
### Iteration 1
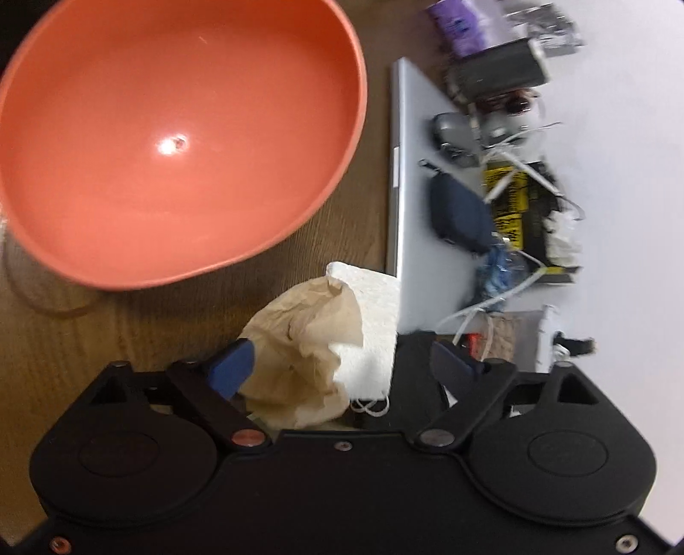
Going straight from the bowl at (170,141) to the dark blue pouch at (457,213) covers 33.5 centimetres.

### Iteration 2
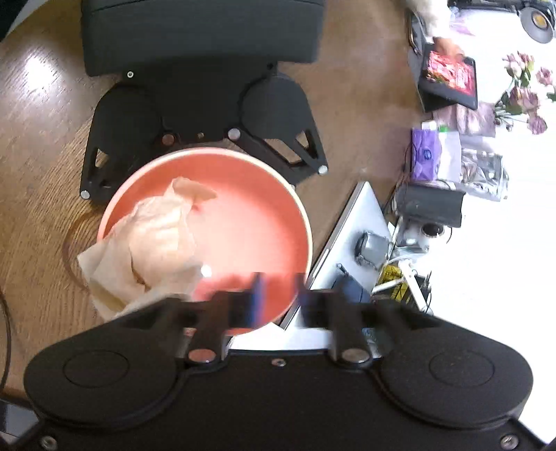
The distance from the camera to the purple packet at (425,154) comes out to 56.4 centimetres.
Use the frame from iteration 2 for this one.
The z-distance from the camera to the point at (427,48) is 58.7 centimetres.
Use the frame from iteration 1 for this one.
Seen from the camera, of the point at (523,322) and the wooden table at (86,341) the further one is the point at (523,322).
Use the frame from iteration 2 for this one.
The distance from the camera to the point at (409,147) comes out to 59.5 centimetres.
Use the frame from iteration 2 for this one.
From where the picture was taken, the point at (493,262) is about 48.2 centimetres away.
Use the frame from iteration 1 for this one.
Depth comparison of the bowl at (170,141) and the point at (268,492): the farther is the bowl at (170,141).
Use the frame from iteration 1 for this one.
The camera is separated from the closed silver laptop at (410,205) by 34.6 centimetres.
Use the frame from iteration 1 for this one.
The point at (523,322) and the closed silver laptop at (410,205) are 26.8 centimetres apart.
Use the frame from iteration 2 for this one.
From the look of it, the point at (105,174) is 15.1 centimetres from the camera.
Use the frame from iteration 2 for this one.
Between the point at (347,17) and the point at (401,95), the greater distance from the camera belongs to the point at (401,95).
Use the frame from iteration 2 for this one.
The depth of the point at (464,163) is 62.5 centimetres.
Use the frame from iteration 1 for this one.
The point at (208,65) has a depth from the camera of 15.0 centimetres.
